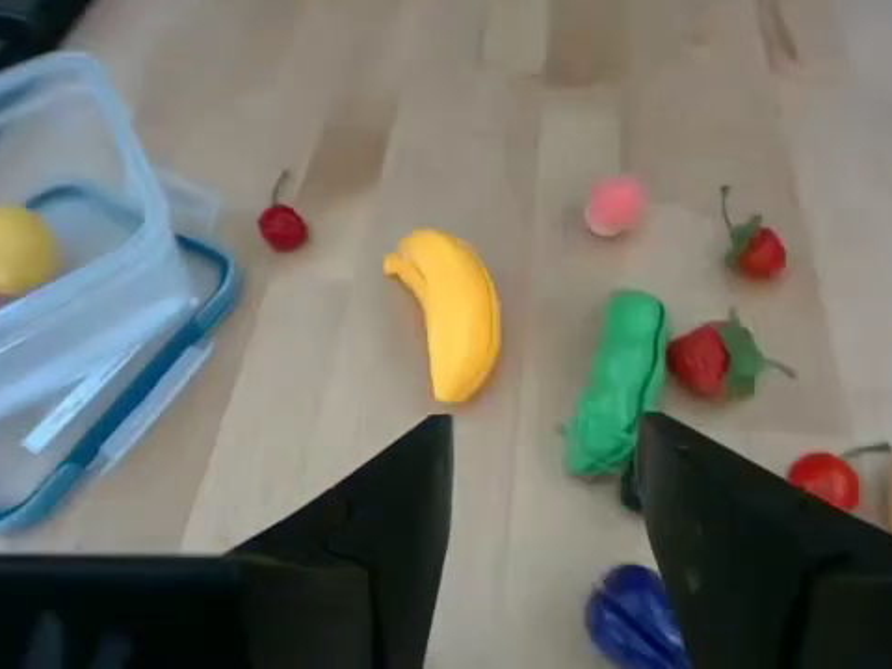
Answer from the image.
best vertical move in the frame to get closer to the red tomato at (x=820, y=472): down
The vertical direction in the picture that takes the red tomato at (x=820, y=472) to the strawberry at (x=755, y=257) is up.
The sideways direction that takes the gripper toward the red tomato at (x=820, y=472) is right.
On the horizontal axis of the image, the gripper is positioned relative to the strawberry at (x=755, y=257) on the left.
